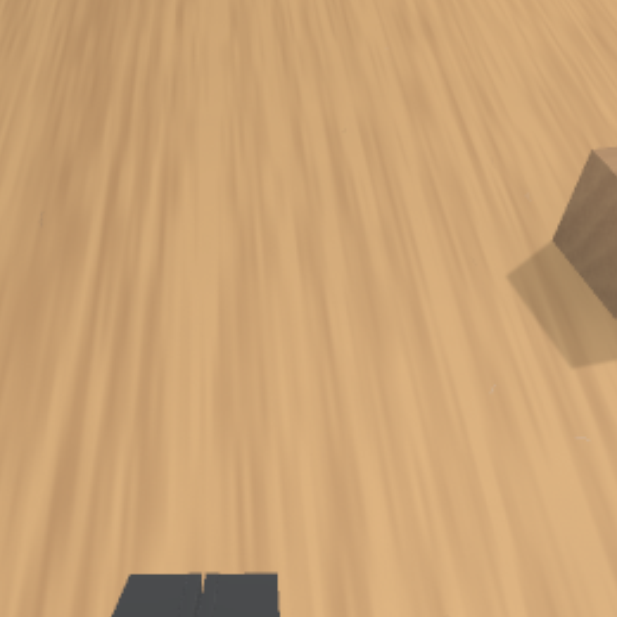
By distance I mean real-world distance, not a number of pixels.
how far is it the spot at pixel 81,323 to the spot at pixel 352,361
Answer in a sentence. The distance of the spot at pixel 81,323 from the spot at pixel 352,361 is about 3.1 in.
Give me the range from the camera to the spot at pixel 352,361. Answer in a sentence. From where the picture was taken, the spot at pixel 352,361 is about 9.6 in away.
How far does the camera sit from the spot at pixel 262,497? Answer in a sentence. Relative to the camera, the spot at pixel 262,497 sits at a depth of 8.3 in.
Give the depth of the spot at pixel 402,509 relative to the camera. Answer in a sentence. The spot at pixel 402,509 has a depth from the camera of 8.4 in.
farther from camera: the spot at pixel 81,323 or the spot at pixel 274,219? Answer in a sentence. Of the spot at pixel 81,323 and the spot at pixel 274,219, the one farther from the camera is the spot at pixel 274,219.
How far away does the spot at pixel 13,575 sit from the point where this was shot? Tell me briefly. The spot at pixel 13,575 sits 7.4 in from the camera.
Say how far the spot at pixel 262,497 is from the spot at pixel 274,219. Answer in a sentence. The real-world distance between the spot at pixel 262,497 and the spot at pixel 274,219 is approximately 4.2 in.
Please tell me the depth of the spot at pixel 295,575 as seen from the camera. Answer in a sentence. The spot at pixel 295,575 has a depth from the camera of 7.7 in.
